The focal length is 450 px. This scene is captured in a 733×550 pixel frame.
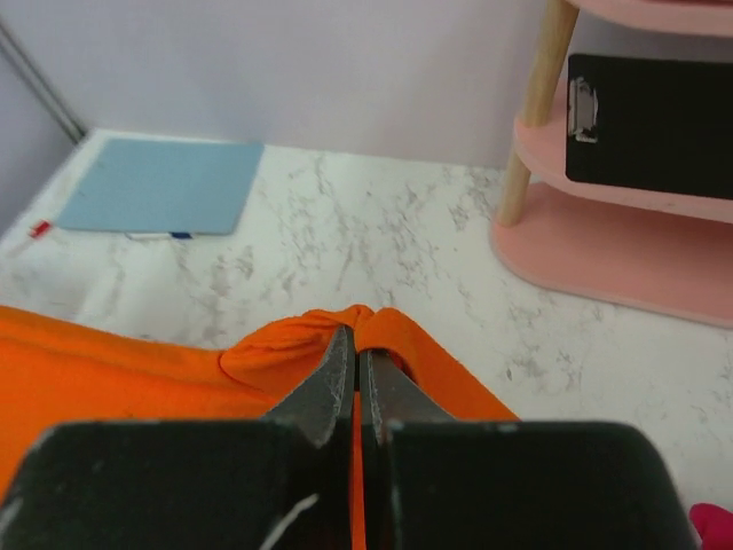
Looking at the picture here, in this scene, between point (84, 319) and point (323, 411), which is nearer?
point (323, 411)

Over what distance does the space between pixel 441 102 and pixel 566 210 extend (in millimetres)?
234

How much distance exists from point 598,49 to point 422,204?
297mm

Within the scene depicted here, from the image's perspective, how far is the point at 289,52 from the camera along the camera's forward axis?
2.095ft

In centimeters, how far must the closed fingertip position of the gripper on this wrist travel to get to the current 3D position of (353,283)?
47.6

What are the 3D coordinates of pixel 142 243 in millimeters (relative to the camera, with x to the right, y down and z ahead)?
(-350, -51, 702)

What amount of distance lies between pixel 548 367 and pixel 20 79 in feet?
3.180

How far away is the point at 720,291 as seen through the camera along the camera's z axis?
1.766 ft

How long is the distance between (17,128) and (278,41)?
52.7 cm

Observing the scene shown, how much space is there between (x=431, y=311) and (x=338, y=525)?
1.745ft

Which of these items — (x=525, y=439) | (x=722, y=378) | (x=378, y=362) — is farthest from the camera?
(x=722, y=378)

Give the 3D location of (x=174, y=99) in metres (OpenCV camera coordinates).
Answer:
(-0.327, -0.305, 0.766)

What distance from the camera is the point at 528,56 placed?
0.561m

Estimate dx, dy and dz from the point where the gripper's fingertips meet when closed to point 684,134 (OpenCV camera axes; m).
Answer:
(0.325, -0.164, 0.298)

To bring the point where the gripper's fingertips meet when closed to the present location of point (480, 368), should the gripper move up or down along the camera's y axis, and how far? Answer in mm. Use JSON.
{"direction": "down", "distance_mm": 91}

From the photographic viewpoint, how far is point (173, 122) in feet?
2.674

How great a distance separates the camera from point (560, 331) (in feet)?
1.829

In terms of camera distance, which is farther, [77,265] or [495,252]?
[77,265]

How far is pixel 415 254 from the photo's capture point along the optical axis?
0.641 m

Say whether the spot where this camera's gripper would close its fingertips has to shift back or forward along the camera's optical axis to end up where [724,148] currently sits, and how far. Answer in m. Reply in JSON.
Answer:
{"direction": "forward", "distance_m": 0.284}

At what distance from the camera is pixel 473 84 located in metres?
0.610

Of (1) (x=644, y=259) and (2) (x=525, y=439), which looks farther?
(1) (x=644, y=259)

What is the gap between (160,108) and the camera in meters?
0.793

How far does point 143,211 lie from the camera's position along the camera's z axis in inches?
28.75

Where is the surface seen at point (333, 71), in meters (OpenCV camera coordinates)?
(-0.044, -0.297, 0.647)

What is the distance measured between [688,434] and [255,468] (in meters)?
0.595

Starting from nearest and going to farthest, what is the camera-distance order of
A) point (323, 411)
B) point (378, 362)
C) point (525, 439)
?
point (525, 439)
point (323, 411)
point (378, 362)
